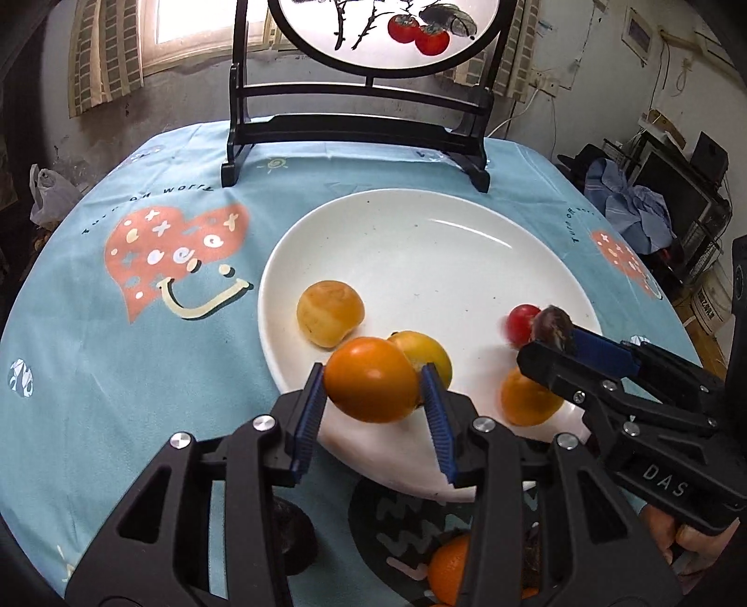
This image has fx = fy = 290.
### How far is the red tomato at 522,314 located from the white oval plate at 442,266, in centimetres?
8.3 centimetres

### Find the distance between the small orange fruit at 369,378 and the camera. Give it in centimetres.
9.8 centimetres

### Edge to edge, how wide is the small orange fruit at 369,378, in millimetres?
36 millimetres

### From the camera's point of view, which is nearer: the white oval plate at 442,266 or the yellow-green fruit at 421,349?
the yellow-green fruit

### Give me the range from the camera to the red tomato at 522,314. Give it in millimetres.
183 millimetres

